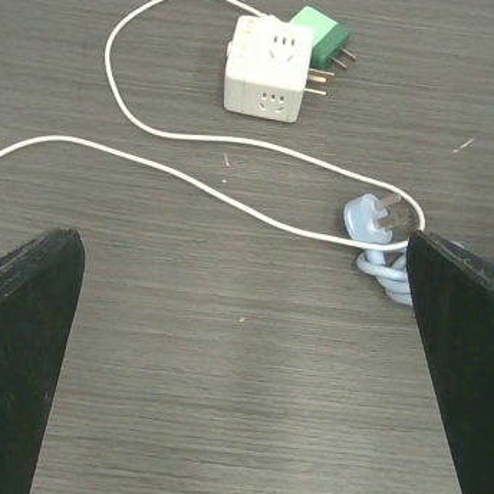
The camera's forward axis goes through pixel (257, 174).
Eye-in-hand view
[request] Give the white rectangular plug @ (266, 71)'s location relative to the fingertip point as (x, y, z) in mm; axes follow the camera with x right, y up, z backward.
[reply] (10, 90, -242)
